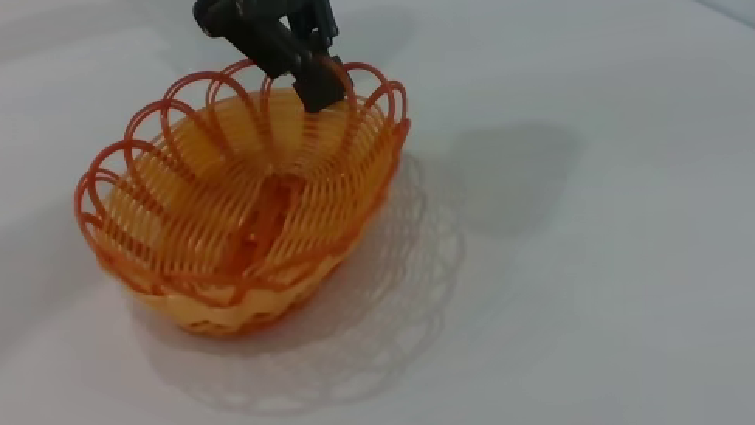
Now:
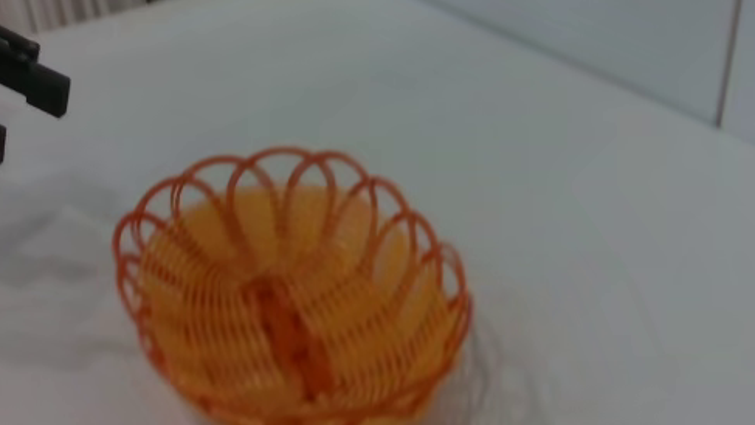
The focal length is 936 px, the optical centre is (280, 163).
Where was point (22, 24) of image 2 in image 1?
out of view
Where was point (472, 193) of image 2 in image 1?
[613, 125]
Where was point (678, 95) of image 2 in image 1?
out of view
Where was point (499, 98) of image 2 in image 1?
[645, 39]
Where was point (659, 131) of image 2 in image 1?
out of view
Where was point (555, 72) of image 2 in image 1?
[706, 18]
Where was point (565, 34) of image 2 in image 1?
out of view
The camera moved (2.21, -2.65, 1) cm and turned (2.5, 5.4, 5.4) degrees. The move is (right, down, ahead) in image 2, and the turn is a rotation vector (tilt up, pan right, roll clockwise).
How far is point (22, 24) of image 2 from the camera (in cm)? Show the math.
Match in image 1: out of view, so can't triangulate
Depth by eye ≈ 174.2 cm
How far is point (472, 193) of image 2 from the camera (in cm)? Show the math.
Match in image 1: (613, 125)
Lens distortion: small
Without the rotation = (613, 125) rotated by (-2.5, -5.4, -5.4) degrees = (513, 140)
Parallax in y = 140 - 193 = -53 px
Pixels from centre = 140 - 163 = -23 px
Depth = (focal length × move down - pixels from centre × move ahead) / parallax = (936 × (-2.65) - (-23) × 1) / (-53) = (-2480.4 - (-23)) / (-53) = -2457.4 / (-53) = 46.4 cm
